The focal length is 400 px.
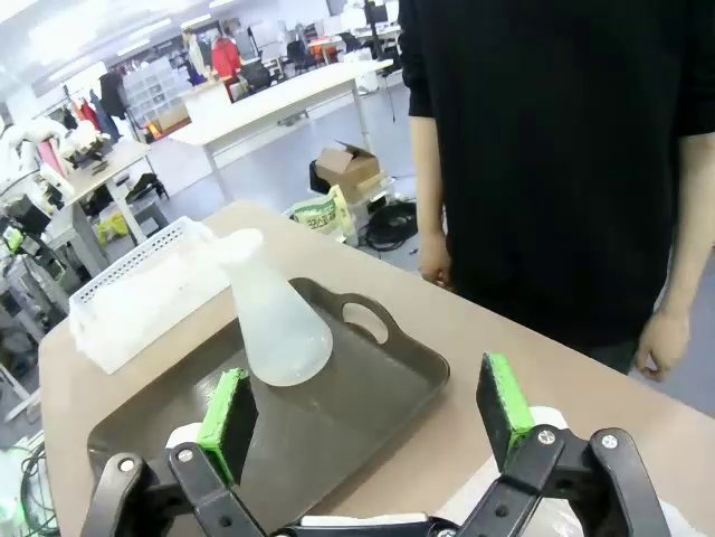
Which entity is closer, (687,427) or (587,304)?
(687,427)

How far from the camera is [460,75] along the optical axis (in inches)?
15.07

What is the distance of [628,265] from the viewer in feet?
1.278

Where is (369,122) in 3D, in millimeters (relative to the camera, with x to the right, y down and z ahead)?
(110, -1557, 3886)

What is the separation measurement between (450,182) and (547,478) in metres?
0.446

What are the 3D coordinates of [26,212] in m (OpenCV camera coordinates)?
(-0.511, -0.100, 0.467)

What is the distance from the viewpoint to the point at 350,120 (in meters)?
4.158

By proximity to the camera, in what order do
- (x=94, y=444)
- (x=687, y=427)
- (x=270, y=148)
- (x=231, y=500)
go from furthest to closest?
(x=270, y=148) > (x=94, y=444) > (x=687, y=427) > (x=231, y=500)

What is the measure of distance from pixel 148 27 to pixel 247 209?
214.46 inches

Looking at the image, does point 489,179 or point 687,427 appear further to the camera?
point 489,179

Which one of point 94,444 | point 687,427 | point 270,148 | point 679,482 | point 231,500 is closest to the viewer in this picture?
point 231,500

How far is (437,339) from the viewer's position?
45.0 cm

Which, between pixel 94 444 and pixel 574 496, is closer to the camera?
pixel 574 496

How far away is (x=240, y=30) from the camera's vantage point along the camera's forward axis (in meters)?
4.932

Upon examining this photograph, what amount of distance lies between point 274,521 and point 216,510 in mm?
307

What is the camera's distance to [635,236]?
1.208ft

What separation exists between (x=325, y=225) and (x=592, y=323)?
1690mm

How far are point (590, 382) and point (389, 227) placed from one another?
186.2 cm

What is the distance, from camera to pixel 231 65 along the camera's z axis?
4912 mm

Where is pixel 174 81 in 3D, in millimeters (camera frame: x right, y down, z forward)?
(-2621, -2801, 4912)

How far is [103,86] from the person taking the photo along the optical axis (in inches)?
119.14

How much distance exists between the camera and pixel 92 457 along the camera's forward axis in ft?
1.310

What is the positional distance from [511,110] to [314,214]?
1.692 metres
